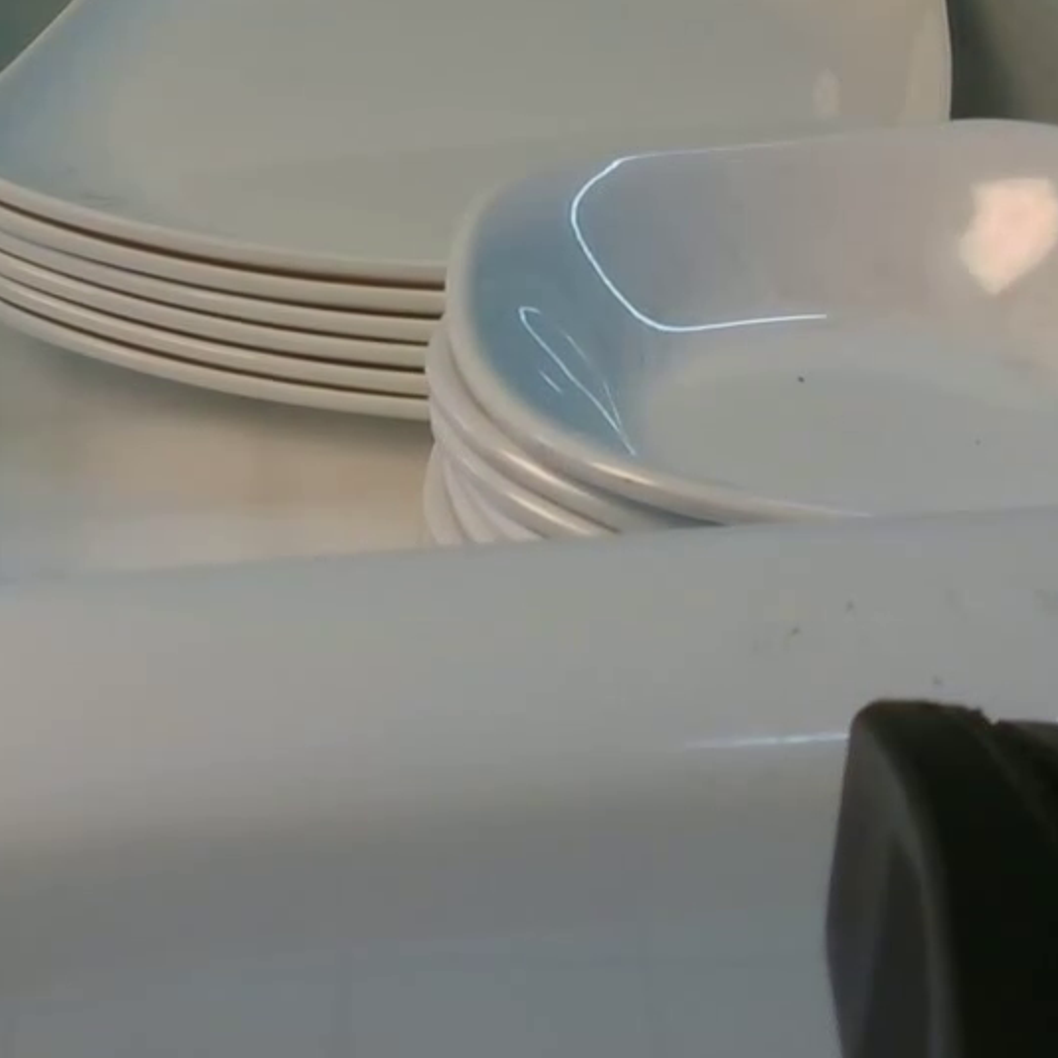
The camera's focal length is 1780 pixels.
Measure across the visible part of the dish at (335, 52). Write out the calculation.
Physical span ≈ 23.9 cm
Edges: (2, 72), (949, 85)
Span in pixels = sqrt((949 - 2)^2 + (85 - 72)^2) = 947 px
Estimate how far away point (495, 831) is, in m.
0.131
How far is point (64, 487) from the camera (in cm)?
40.3
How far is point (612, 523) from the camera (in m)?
0.230
